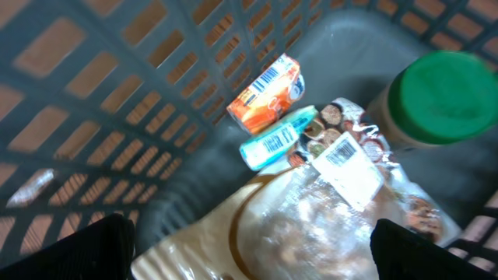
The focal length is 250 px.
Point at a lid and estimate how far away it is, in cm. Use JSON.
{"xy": [443, 92], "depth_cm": 17.7}
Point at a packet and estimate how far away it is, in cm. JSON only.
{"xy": [263, 101], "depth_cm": 22.5}
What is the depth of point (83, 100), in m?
0.128
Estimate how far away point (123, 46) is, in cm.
12.5
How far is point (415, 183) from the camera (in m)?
0.244
